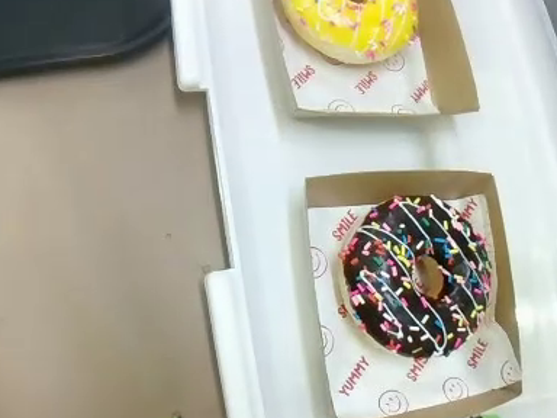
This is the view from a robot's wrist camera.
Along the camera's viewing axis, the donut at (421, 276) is 276 millimeters out.
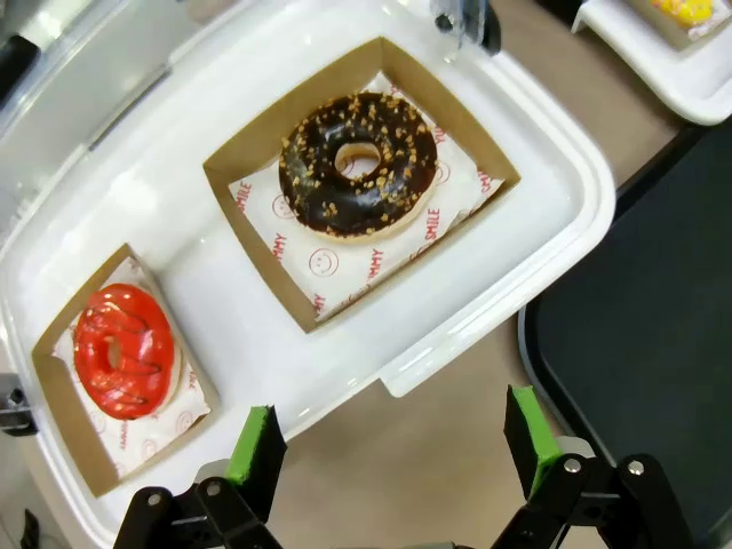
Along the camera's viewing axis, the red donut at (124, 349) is 236 millimeters out.
